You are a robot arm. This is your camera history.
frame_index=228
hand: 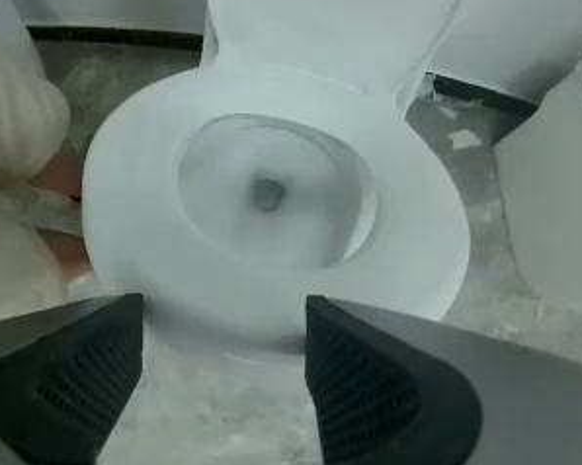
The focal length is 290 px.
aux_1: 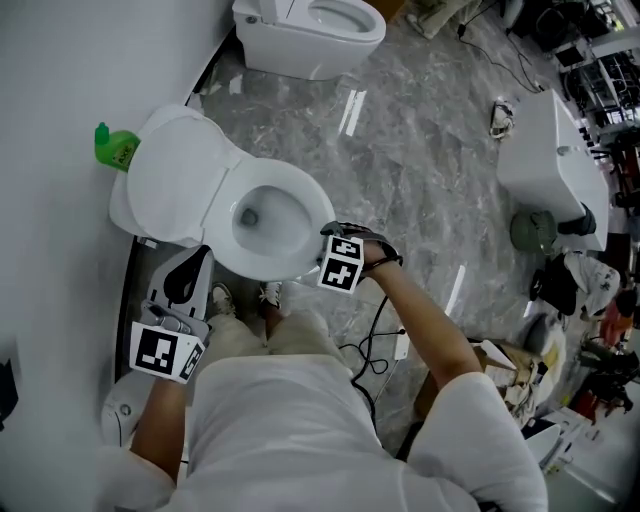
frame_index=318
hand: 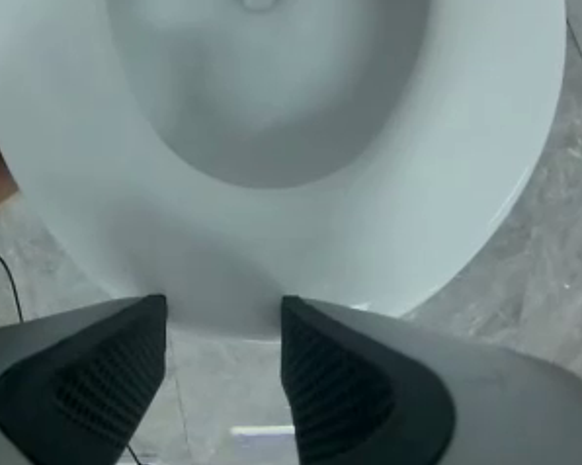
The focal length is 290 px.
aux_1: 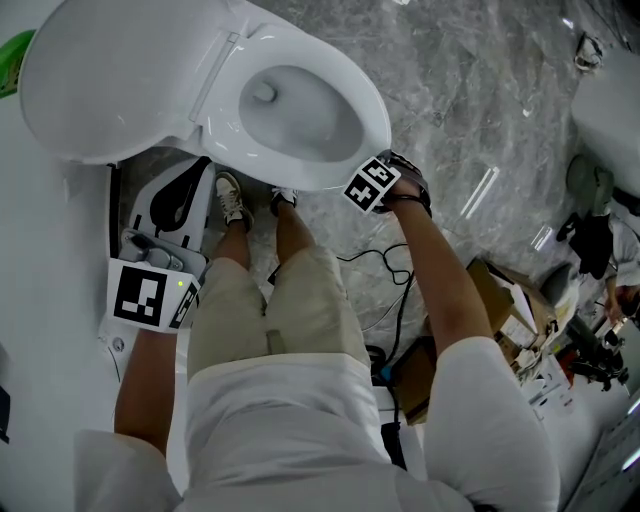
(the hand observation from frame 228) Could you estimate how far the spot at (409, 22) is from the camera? 0.352 m
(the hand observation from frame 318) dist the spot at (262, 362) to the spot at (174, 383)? 0.205 m
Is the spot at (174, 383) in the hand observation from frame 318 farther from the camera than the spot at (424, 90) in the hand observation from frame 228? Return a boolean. false
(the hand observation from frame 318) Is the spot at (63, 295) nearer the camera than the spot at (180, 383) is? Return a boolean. true
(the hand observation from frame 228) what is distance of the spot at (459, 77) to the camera 0.915 m
